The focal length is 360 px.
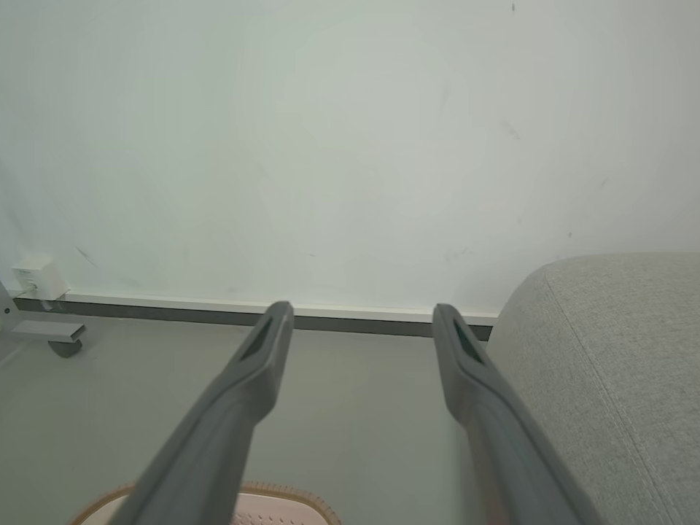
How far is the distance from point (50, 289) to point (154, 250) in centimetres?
31.5

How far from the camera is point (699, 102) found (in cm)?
48.4

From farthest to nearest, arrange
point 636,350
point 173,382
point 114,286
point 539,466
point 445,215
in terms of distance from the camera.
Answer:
point 114,286
point 173,382
point 445,215
point 636,350
point 539,466

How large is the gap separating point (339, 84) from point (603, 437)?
565 millimetres

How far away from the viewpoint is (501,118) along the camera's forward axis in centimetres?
55.3

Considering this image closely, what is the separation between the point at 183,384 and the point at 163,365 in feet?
0.28

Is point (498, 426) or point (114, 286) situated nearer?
point (498, 426)

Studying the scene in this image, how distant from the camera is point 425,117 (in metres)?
0.58

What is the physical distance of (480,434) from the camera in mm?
68

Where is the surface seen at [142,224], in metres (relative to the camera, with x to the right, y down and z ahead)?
(-0.437, -0.080, 0.780)

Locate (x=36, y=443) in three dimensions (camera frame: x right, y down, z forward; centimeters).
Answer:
(-55.4, 31.8, 60.9)

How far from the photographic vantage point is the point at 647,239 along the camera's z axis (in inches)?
23.27

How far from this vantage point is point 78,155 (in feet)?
2.39

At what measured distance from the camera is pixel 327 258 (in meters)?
0.73

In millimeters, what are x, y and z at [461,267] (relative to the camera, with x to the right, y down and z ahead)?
(216, 9, 688)

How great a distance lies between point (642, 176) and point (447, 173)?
0.31 m

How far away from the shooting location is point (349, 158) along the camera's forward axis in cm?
63.0

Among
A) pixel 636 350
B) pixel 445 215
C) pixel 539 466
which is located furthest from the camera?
pixel 445 215

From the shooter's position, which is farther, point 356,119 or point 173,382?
point 173,382

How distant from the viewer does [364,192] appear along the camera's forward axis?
2.140 ft

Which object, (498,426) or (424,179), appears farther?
(424,179)

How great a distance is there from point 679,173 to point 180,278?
3.184 feet

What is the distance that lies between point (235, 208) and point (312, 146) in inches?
7.99
